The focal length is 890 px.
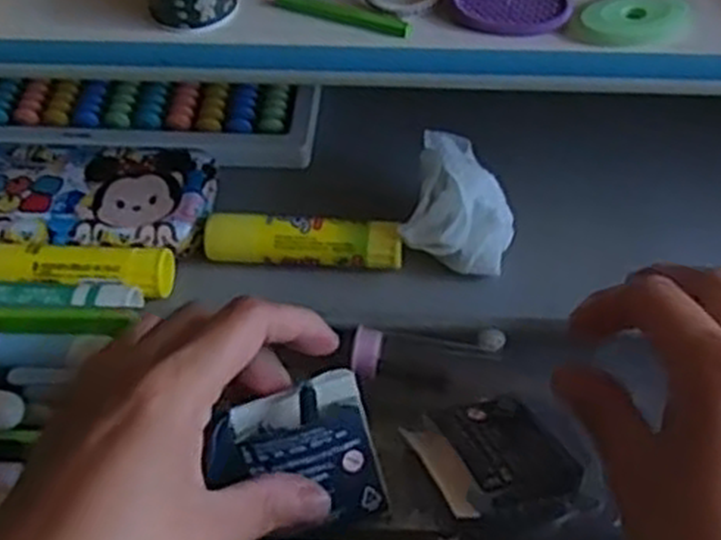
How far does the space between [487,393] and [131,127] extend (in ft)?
0.81

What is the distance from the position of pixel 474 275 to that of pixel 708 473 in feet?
0.60

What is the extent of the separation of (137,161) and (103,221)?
4.0cm

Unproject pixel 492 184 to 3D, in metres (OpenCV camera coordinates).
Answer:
(0.060, -0.040, 0.403)

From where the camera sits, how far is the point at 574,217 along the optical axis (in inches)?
18.21

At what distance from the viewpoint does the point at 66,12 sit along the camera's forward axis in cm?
37.5

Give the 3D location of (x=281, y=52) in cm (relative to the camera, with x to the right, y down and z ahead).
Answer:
(-3.2, -8.8, 35.4)

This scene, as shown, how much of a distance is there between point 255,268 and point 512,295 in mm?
125

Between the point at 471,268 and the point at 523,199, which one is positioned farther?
the point at 523,199

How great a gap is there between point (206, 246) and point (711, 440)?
25.1 centimetres

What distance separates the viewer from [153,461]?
273 millimetres

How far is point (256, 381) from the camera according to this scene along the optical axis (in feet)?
1.09

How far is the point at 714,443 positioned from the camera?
10.34 inches

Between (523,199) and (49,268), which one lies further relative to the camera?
(523,199)

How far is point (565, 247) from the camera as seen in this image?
1.478ft

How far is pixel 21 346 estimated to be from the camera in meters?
0.38

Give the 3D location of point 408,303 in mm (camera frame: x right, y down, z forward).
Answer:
(23, 15, 430)

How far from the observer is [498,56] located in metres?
0.36

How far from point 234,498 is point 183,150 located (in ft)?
0.73

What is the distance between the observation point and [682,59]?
350mm
